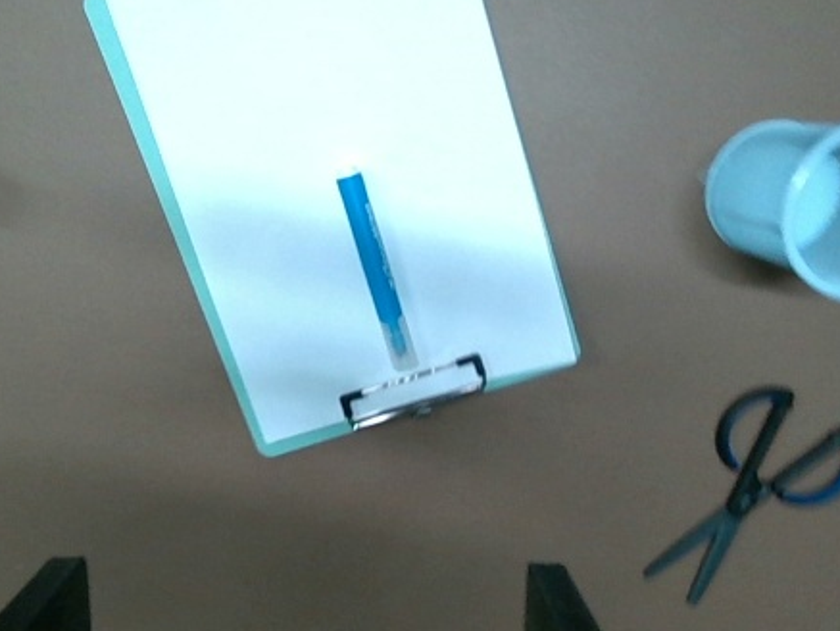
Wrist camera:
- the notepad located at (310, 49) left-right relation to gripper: left
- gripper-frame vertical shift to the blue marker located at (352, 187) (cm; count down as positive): -10.0
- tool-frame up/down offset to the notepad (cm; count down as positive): -18.2
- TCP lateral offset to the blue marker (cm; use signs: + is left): -0.7
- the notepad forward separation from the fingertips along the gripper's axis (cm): 30.0
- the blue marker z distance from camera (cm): 44.8
